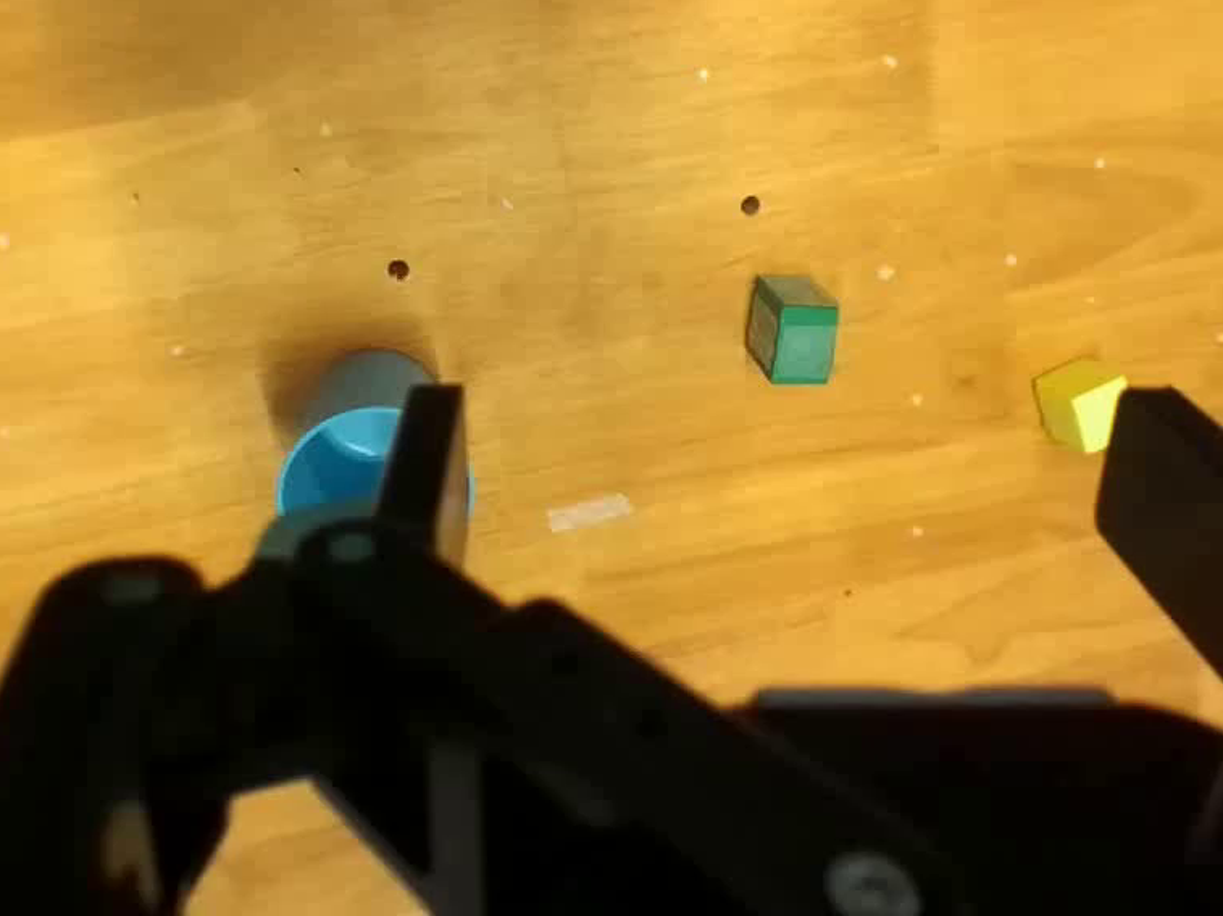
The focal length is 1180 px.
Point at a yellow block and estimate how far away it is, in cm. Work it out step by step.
Location: (1083, 386)
Endpoints: (1062, 442), (1088, 360)
Size in pixels = √((1088 − 1062)² + (442 − 360)²) = 86 px
Real size ≈ 4.4 cm
Depth = focal length × real size / size in pixels = 1180 × 4.4 / 86 = 60.4 cm
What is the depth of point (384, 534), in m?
0.116
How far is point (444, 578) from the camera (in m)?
0.109
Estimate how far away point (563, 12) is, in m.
0.511
